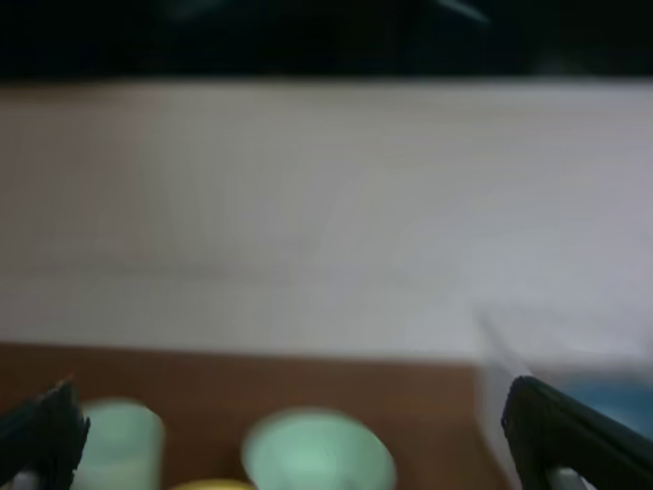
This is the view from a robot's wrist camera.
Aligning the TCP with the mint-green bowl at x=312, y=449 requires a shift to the right.
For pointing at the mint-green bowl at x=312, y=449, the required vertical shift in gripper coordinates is down.
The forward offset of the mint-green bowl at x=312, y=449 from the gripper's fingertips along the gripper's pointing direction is 0.224 meters.
